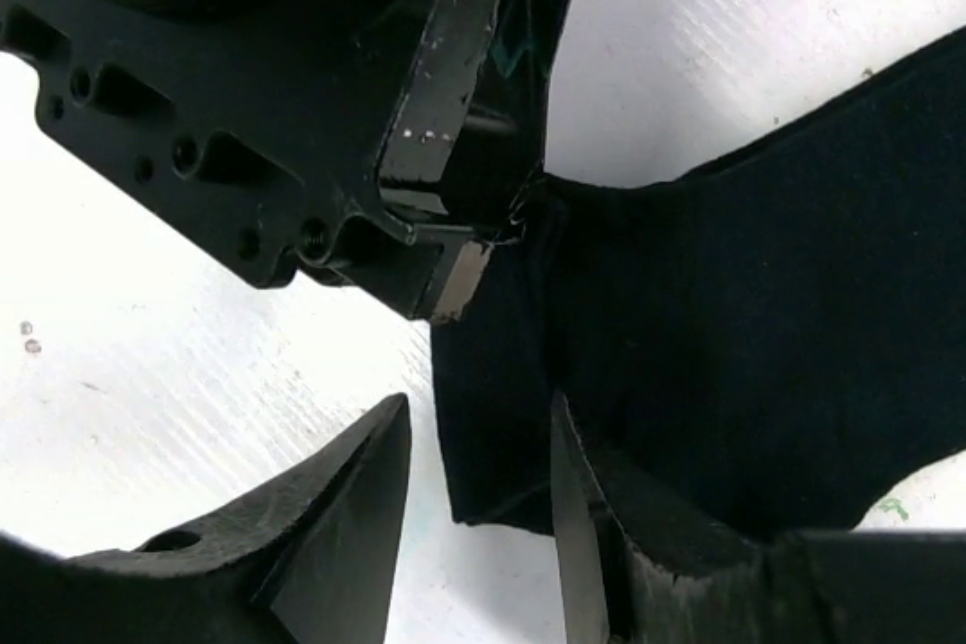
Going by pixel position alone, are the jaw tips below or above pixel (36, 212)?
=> The jaw tips appear below pixel (36, 212) in the camera image.
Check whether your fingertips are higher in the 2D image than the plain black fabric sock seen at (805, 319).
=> No.
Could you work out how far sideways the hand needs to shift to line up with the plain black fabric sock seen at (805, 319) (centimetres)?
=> 7.5 centimetres right, approximately.
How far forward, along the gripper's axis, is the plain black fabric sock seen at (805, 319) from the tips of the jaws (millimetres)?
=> That'd be 26 millimetres.
